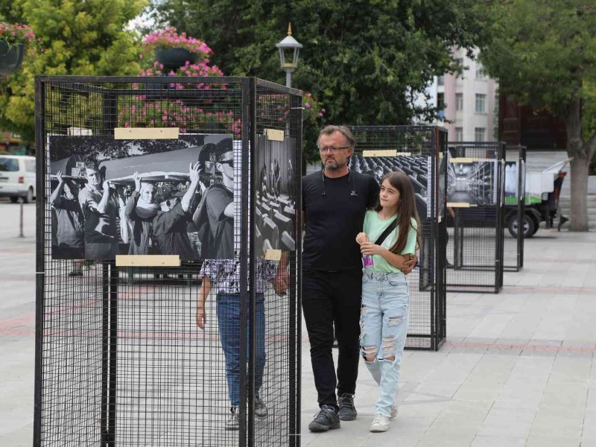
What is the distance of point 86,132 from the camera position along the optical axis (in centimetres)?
504

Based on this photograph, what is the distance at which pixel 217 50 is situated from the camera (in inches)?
1068

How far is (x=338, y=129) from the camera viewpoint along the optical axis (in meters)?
6.07

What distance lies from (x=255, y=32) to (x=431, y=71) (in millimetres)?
4393

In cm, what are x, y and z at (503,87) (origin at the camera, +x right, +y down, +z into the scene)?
(567, -376, 2848)

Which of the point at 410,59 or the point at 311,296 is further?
the point at 410,59

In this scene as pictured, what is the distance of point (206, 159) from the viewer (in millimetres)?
4486

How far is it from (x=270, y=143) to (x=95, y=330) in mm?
1382

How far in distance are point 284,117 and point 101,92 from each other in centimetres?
91

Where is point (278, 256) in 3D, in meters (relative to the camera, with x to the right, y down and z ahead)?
(-0.10, 0.16, 4.97)

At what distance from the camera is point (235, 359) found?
5.25 metres

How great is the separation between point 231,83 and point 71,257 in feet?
3.58

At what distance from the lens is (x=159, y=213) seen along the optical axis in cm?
452

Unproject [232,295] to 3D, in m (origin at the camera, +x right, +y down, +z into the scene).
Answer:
(-0.34, 0.38, 5.42)

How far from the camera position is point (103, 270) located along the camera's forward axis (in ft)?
16.3

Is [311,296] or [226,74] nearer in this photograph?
[311,296]

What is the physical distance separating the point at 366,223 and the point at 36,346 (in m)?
2.33

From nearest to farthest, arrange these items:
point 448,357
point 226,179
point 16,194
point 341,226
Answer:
point 226,179 < point 341,226 < point 448,357 < point 16,194

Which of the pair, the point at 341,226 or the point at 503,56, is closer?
the point at 341,226

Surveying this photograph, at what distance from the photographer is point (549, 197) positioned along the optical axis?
27.3 meters

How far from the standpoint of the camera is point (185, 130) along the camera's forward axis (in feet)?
17.3

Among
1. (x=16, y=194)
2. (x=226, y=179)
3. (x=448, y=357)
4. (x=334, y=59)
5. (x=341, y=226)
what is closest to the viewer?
(x=226, y=179)

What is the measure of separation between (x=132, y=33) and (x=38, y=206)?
18.7 meters
